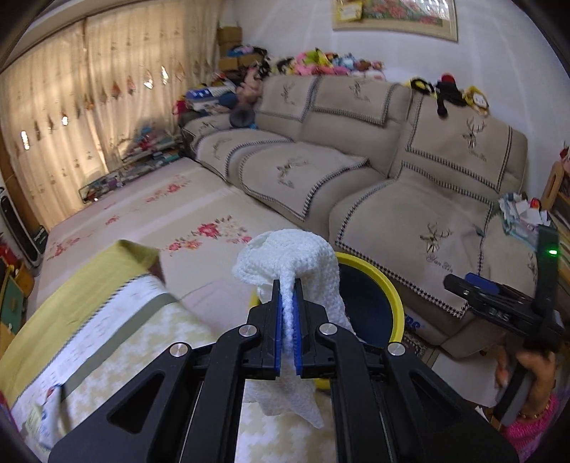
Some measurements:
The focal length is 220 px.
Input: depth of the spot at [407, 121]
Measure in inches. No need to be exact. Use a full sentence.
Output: Along the camera's viewing axis, the spot at [407, 121] is 39 inches out.
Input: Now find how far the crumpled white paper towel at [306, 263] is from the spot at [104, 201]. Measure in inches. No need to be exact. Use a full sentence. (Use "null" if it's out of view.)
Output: The segment joining the spot at [104, 201] and the crumpled white paper towel at [306, 263] has a length of 87 inches.
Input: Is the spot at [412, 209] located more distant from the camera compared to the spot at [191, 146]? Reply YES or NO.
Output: NO
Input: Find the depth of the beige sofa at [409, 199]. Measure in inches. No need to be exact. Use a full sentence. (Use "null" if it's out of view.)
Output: Along the camera's viewing axis, the beige sofa at [409, 199] is 33 inches out.
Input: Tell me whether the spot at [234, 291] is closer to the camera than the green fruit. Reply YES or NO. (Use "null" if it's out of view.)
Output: null
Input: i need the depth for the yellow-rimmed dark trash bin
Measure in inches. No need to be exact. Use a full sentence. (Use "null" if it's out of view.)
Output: In camera coordinates, the yellow-rimmed dark trash bin has a depth of 12 inches.
